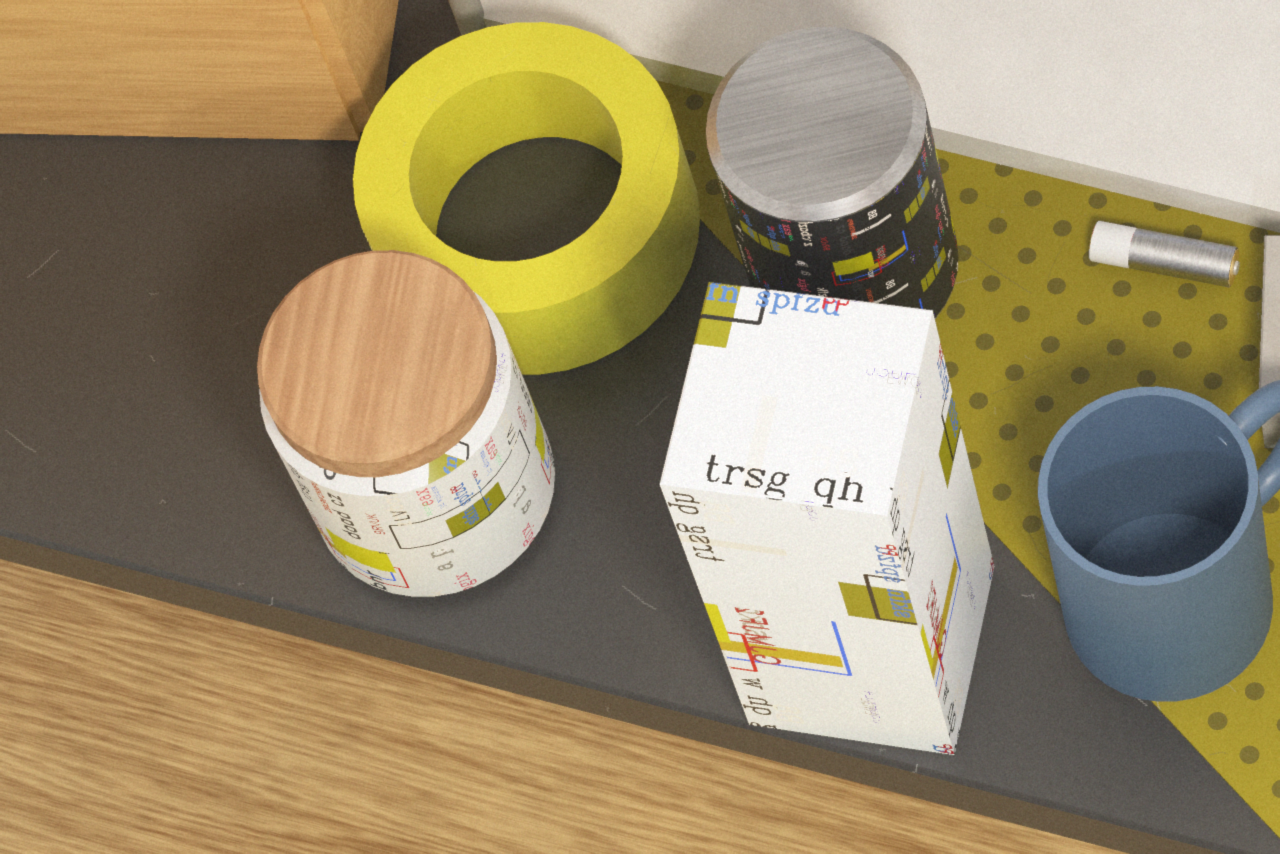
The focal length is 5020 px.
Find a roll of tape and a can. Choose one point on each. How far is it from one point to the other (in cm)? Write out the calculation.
Roll of tape: pixel (511, 105), depth ≈ 178.9 cm
Can: pixel (833, 171), depth ≈ 165.9 cm
Offset in the image plane ≈ 11.4 cm
Depth offset = 178.9 - 165.9 = 13.0 cm
Distance = √(offset in the image plane² + depth offset²) = √(11.4² + 13.0²) = 17.3 cm
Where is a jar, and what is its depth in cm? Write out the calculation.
Position in the image: (405, 423)
Edge pixels: (293, 481), (517, 364)
Span in the image = √((517 - 293)² + (481 - 364)²) = 253 px
Physical span ≈ 8.4 cm
Depth = focal length × physical span / span in the image = 5020 × 8.4 / 253 = 166.7 cm
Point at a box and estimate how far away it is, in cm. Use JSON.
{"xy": [831, 515], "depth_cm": 152.1}
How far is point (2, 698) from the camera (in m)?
2.647
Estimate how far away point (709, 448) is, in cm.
153.0
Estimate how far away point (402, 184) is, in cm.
175.6
